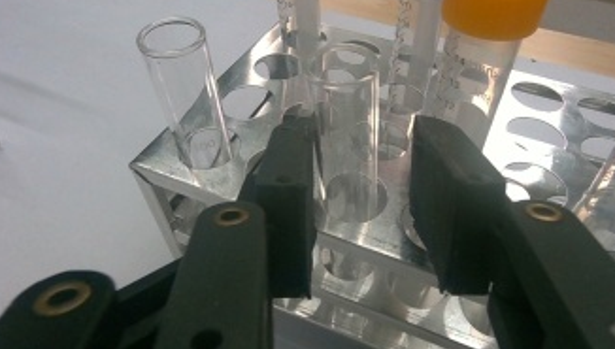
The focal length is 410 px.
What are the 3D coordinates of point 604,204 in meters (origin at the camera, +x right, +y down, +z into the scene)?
(0.077, 0.008, 0.102)

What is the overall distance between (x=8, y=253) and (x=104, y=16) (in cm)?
22.0

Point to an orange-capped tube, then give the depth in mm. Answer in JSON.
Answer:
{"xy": [485, 44], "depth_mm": 83}

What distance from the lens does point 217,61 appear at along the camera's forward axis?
28.9 centimetres

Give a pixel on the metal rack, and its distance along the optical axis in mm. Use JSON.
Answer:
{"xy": [219, 178], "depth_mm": 118}

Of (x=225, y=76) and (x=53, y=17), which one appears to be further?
(x=53, y=17)

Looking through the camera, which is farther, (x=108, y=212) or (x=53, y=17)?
(x=53, y=17)

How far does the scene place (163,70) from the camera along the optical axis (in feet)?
0.309

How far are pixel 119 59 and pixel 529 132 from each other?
0.267 metres

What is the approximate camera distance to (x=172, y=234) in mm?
139

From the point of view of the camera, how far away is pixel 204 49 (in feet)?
0.316

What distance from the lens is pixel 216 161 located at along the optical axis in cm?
12.0

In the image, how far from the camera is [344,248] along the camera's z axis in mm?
96

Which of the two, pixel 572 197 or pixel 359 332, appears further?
pixel 359 332

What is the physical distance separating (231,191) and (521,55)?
31.4 cm

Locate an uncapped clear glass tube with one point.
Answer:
(346, 119)

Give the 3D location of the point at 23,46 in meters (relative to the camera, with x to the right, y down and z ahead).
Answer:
(-0.202, -0.092, 0.301)

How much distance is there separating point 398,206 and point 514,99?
0.243 feet

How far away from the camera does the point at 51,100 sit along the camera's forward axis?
258 mm

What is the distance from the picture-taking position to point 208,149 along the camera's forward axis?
117 millimetres
